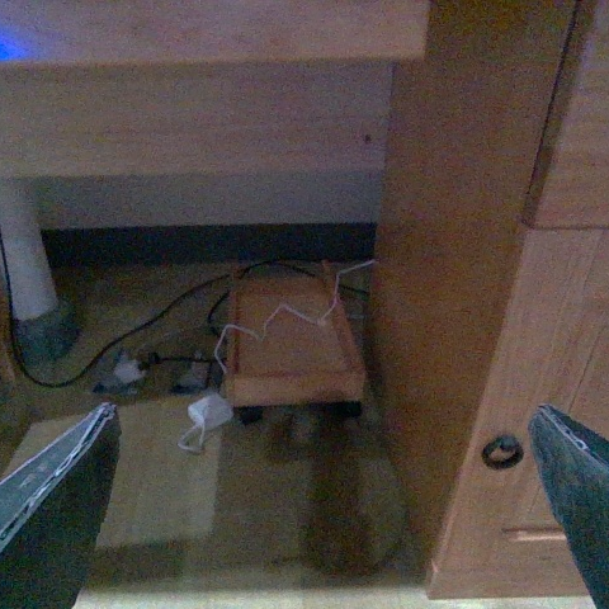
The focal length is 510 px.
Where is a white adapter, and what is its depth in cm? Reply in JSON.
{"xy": [207, 412], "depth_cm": 88.1}
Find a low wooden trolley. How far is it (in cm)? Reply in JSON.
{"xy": [292, 341], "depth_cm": 101.3}
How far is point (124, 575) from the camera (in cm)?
67.0
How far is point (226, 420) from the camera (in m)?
0.887
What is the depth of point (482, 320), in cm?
46.1
